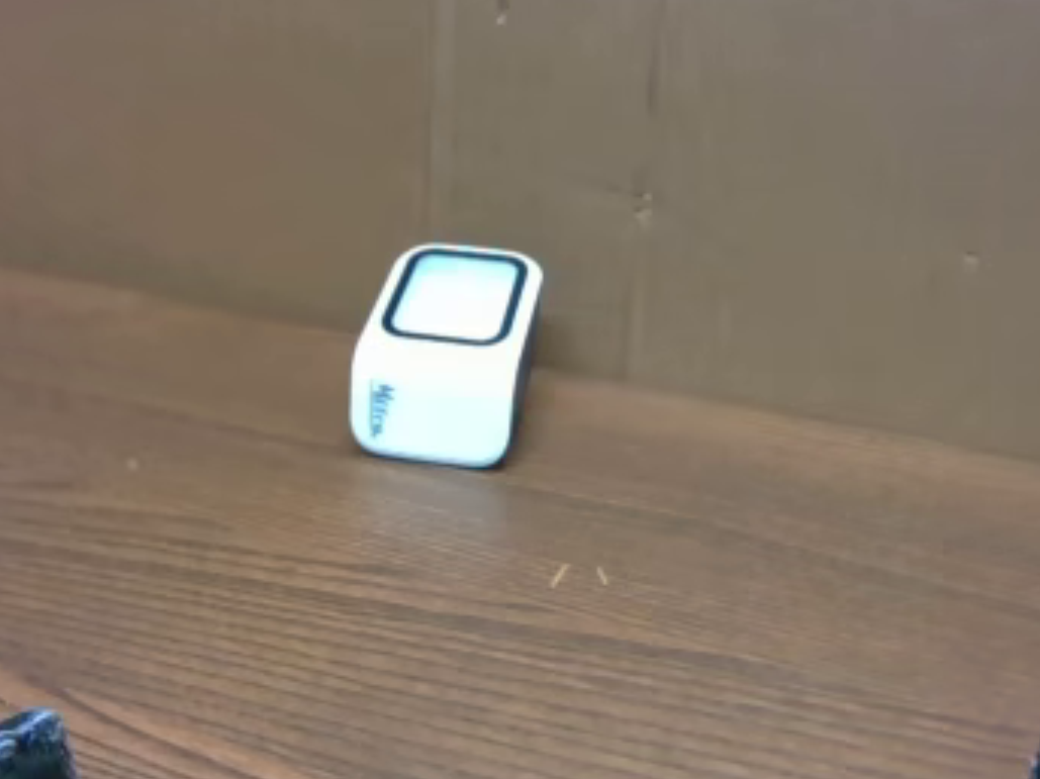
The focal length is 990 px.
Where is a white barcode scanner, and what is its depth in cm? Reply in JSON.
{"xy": [450, 328], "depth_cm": 54.3}
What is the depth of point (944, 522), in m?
0.517
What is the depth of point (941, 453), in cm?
59.0
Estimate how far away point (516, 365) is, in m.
0.524
